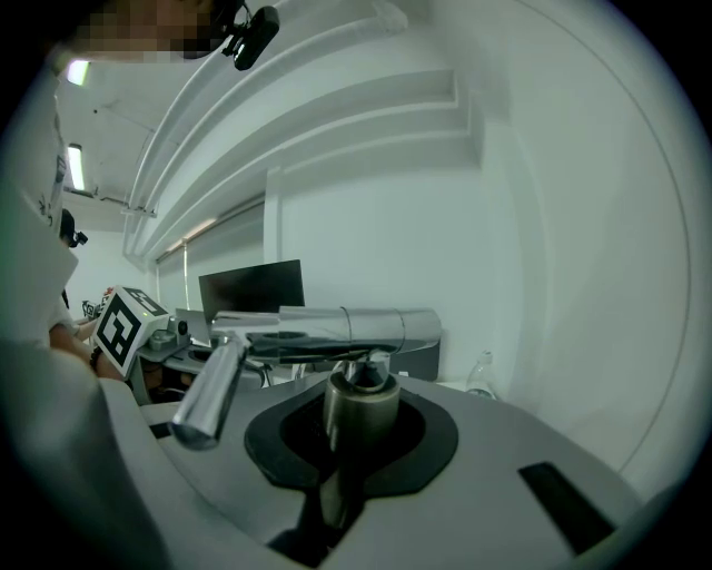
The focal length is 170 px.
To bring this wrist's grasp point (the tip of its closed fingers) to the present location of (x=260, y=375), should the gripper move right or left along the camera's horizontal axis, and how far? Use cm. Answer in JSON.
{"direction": "left", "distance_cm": 10.2}

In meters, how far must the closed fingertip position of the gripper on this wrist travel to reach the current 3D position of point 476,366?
0.340

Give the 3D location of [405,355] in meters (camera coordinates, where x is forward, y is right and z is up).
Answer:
(0.548, 0.169, -0.249)

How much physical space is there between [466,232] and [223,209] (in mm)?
1656

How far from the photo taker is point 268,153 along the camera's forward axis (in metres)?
0.761

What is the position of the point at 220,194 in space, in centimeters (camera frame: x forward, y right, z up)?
(90.4, -95.4, 63.0)

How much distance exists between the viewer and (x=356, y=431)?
63 millimetres

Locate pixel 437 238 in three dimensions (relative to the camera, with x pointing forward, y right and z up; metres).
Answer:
(0.548, 0.284, 0.160)

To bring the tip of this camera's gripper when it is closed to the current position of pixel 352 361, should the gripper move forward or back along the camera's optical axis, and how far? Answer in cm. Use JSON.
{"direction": "back", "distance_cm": 2.8}

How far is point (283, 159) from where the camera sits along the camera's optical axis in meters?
0.731

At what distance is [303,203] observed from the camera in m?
0.698

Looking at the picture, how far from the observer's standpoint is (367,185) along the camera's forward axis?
0.611 metres

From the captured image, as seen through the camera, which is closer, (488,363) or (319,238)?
(488,363)

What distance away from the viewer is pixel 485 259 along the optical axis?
1.644ft

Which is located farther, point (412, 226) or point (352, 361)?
point (412, 226)

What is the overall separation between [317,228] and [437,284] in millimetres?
521

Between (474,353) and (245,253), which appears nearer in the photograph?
(474,353)

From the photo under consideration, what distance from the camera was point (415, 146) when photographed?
0.547m

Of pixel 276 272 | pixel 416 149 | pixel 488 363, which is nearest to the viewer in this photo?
pixel 488 363

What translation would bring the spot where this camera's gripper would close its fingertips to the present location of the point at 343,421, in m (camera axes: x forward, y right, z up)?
(-0.042, 0.001, -0.010)

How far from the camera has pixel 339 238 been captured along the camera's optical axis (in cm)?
65.2

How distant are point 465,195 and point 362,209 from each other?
1.291 feet

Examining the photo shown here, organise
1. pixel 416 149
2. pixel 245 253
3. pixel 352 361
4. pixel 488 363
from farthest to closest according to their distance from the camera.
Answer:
pixel 245 253
pixel 416 149
pixel 488 363
pixel 352 361

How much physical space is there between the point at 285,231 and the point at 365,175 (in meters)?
0.433

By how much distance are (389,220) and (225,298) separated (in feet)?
2.318

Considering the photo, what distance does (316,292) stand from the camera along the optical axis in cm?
68.9

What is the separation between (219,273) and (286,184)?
0.521 metres
